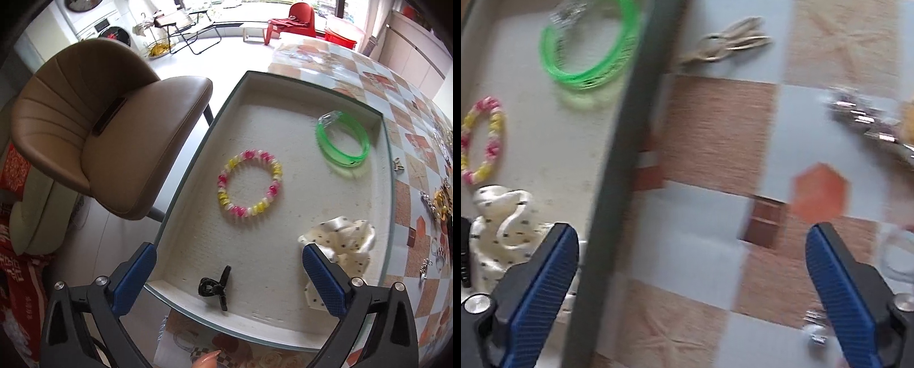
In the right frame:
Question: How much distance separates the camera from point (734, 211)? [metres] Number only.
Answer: 0.199

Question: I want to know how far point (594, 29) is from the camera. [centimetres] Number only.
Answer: 24.1

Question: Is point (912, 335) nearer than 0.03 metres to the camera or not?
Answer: no

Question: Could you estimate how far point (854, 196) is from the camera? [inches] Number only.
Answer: 6.9

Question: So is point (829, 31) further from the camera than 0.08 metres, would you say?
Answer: yes

